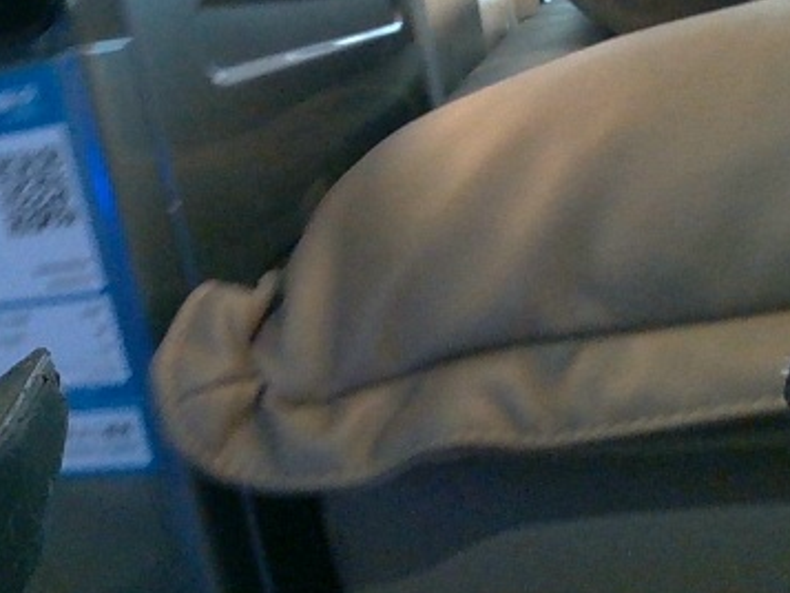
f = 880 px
The axial distance from the jaws to the fabric at <691, 184> is 13 centimetres.
From the hand's current position, the fabric at <691, 184> is to the right.
